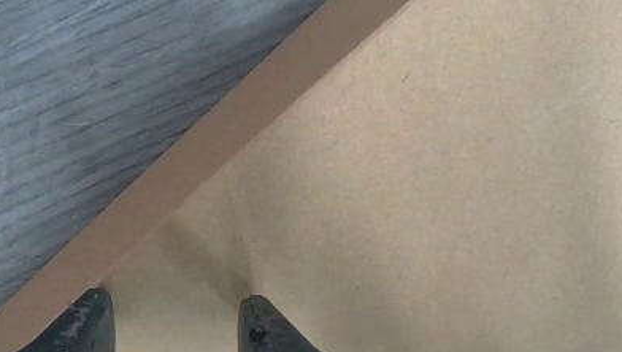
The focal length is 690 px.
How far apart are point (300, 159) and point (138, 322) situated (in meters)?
0.053

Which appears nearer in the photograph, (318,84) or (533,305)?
(318,84)

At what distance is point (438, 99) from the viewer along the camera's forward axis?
0.480ft

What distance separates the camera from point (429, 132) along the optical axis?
0.488ft

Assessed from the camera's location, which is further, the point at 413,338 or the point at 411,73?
the point at 413,338

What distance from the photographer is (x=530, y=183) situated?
0.159 metres

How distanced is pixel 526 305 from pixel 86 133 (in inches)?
4.45

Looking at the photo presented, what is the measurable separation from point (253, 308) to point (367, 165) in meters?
0.042

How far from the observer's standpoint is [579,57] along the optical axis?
0.491 feet

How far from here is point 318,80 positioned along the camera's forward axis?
140 mm

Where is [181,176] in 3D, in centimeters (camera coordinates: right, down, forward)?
(-2.9, 0.0, 15.0)

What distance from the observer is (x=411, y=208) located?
0.155 meters

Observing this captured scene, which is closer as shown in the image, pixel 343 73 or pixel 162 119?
pixel 343 73

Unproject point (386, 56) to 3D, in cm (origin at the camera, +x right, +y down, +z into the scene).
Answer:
(1.4, -2.3, 14.0)

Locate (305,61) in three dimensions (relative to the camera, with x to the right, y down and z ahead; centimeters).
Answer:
(-0.2, -2.4, 14.7)

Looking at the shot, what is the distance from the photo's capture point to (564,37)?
14.7cm

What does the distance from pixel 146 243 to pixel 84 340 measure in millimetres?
45

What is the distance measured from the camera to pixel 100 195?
0.539ft

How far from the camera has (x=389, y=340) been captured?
0.557ft

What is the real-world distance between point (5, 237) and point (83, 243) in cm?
2.1

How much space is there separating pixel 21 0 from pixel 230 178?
59 millimetres
